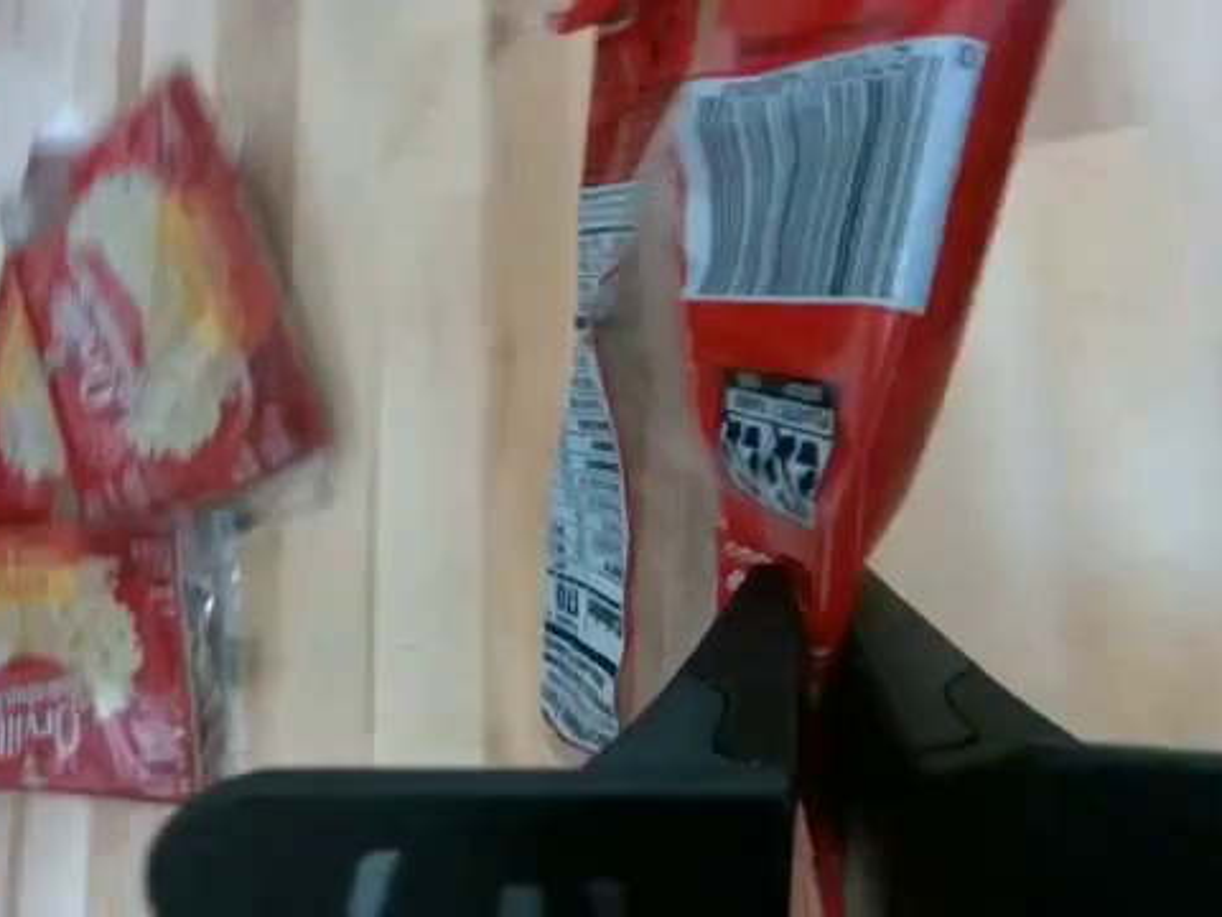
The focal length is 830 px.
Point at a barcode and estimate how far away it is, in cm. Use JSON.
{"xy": [821, 141], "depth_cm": 9.4}
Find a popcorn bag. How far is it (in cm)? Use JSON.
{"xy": [64, 625], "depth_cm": 29.6}
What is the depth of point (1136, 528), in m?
0.19
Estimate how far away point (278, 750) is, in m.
0.26
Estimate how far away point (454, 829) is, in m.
0.03
